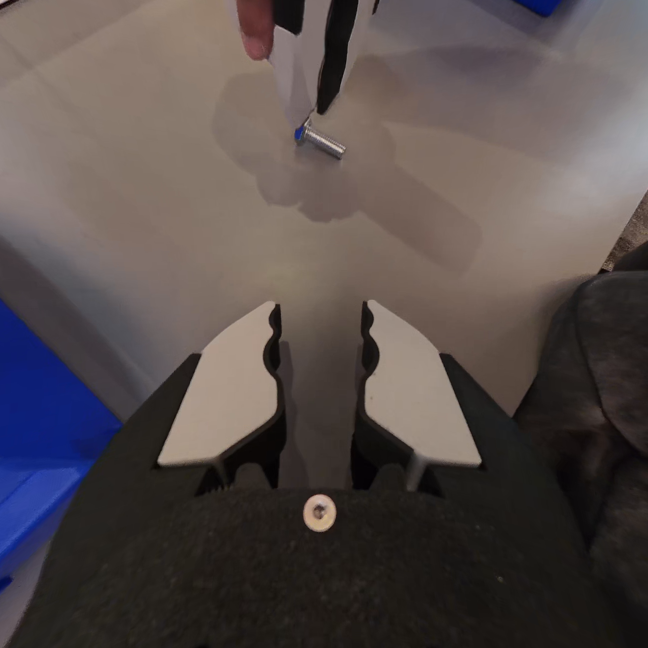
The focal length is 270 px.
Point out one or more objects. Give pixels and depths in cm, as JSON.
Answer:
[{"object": "blue bin", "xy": [38, 417], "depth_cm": 10.0}]

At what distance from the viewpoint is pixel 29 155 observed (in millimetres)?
187

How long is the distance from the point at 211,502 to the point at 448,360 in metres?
0.076

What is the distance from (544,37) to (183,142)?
1.133ft

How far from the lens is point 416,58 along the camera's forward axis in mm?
238

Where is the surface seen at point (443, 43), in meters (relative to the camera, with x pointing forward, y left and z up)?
(0.245, -0.108, 0.253)

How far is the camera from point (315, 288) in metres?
0.180

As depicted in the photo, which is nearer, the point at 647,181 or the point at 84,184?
the point at 84,184

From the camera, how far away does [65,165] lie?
7.38 inches

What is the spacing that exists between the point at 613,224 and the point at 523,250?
0.081m

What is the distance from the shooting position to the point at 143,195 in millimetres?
186

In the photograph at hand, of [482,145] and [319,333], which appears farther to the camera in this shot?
[482,145]

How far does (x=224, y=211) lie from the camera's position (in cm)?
18.8

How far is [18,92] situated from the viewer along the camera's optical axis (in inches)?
7.80

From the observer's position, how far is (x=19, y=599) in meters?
0.130

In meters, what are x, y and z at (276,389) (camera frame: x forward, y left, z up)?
(0.079, 0.014, -0.019)

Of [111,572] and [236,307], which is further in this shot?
[236,307]

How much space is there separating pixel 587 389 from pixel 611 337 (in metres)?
0.032
